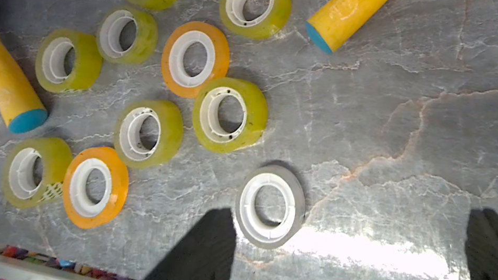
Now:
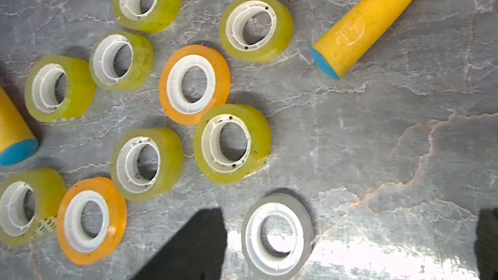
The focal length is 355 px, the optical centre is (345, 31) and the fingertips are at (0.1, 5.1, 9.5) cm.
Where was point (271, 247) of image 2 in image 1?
[264, 216]
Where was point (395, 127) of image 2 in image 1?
[387, 103]
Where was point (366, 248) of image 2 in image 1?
[355, 220]
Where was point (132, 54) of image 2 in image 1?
[137, 29]
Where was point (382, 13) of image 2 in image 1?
out of view
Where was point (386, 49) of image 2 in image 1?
[380, 28]
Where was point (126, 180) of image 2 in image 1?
[128, 149]
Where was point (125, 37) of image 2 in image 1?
[131, 13]
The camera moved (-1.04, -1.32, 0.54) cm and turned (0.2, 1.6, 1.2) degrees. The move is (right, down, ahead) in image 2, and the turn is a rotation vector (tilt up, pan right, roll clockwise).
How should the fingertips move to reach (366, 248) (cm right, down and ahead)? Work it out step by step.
Same point in image 1: (355, 220)
Lens distortion: small
Without the rotation = (355, 220) rotated by (-0.2, -1.6, -1.2) degrees = (349, 221)
Shift in y = 221 − 248 = -27 px
Pixels from centre = 221 − 31 = 190 px
Depth = (focal length × move down − pixels from centre × move ahead) ÷ shift = (355 × (-1.32) − 190 × 0.54) ÷ (-27) = (-468.6 − 102.6) ÷ (-27) = -571.2 ÷ (-27) = 21.2 cm
Right of the camera ≈ 1.2 cm
Down from the camera ≈ 12.1 cm
From the fingertips = (right, down, depth) − fingertips = (1.2, 12.1, 21.2) − (0.1, 5.1, 9.5) = (1.1, 7.0, 11.7) cm
Between the fingers? no
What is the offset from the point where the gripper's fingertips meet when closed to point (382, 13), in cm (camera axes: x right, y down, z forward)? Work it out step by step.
Same point in image 1: out of view, so can't triangulate
Estimated depth ≈ 21.6 cm
Right of the camera = (x − centre x) × depth ÷ focal length = (382 − 345) × 21.6 ÷ 355 = 2.3 cm
Down from the camera = (y − centre y) × depth ÷ focal length = (13 − 31) × 21.6 ÷ 355 = -1.1 cm
From the fingertips = (right, down, depth) − fingertips = (2.3, -1.1, 21.6) − (0.1, 5.1, 9.5) = (2.2, -6.2, 12.1) cm
Between the fingers? no
